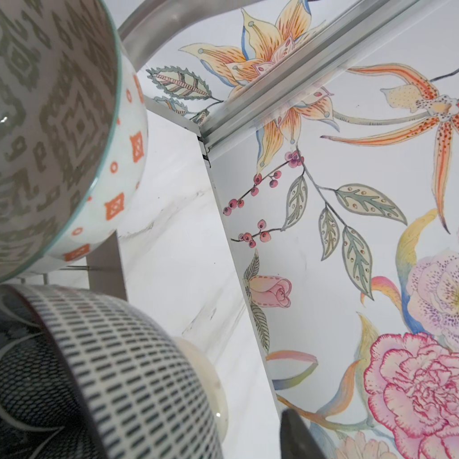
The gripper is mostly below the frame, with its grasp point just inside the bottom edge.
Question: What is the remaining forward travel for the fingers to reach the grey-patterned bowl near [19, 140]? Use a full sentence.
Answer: The forward offset of the grey-patterned bowl near [19, 140] from the gripper's fingertips along the gripper's pointing direction is 0.106 metres.

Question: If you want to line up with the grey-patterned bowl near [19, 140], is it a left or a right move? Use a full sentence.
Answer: The grey-patterned bowl near [19, 140] is positioned to the gripper's left.

